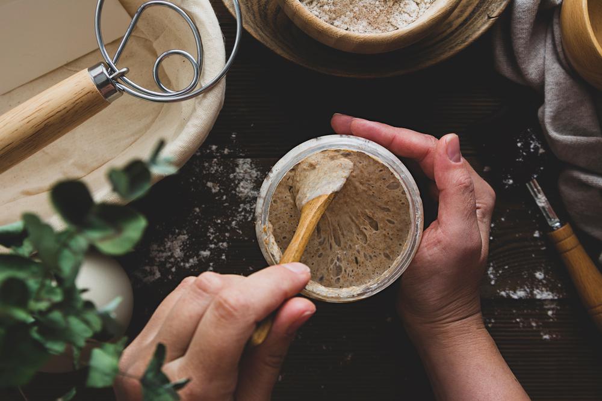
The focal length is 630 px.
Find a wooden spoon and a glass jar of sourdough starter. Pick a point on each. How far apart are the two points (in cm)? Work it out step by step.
Wooden spoon: pixel (319, 198), depth ≈ 34.1 cm
Glass jar of sourdough starter: pixel (408, 222), depth ≈ 36.2 cm
Offset in the image plane ≈ 5.3 cm
Depth offset = 36.2 - 34.1 = 2.1 cm
Total distance = √(offset in the image plane² + depth offset²) = √(5.3² + 2.1²) = 5.7 cm
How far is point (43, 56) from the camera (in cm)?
39.8
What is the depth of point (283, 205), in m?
0.36
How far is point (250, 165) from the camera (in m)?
0.42
